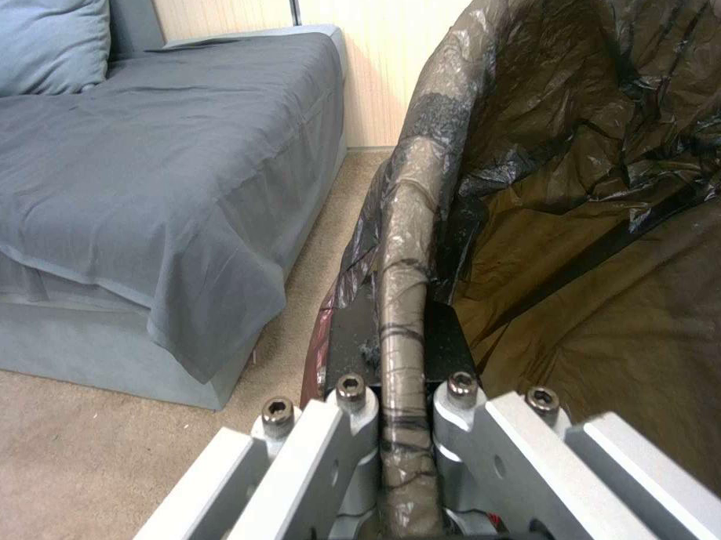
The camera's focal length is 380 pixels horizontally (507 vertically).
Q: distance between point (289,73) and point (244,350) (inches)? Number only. 16.6
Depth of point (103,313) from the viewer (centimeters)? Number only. 54.6
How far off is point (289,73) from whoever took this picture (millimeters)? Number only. 772
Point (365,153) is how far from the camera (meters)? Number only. 1.166
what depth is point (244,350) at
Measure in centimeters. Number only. 65.9
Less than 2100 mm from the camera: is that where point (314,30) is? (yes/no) yes
